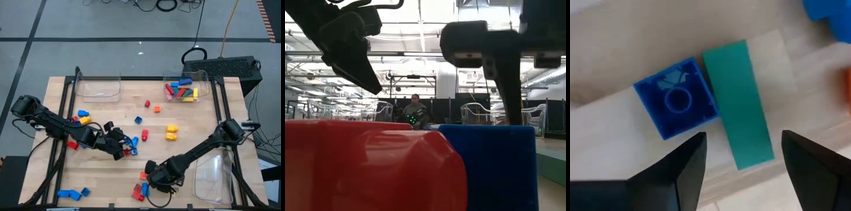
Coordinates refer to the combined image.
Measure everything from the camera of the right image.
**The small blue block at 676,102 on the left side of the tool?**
yep

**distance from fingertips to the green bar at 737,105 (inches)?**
0.8 inches

